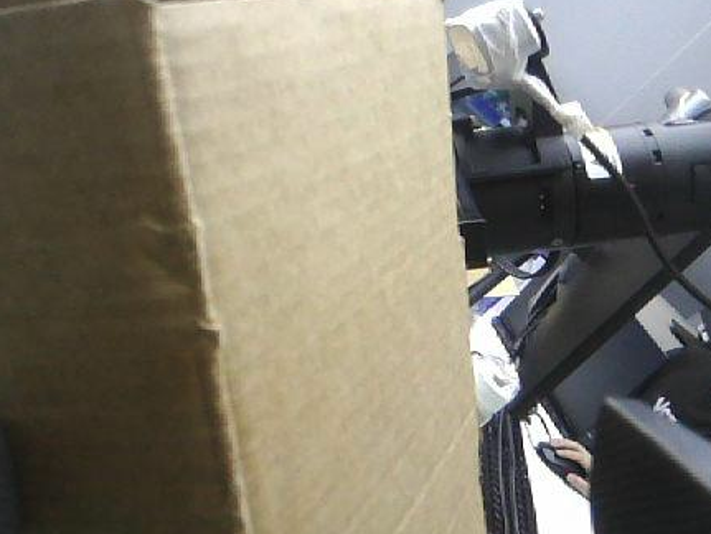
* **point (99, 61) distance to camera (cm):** 10
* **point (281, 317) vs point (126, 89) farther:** point (281, 317)
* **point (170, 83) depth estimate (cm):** 10
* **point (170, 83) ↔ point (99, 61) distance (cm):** 1
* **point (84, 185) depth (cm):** 10
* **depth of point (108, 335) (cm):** 11
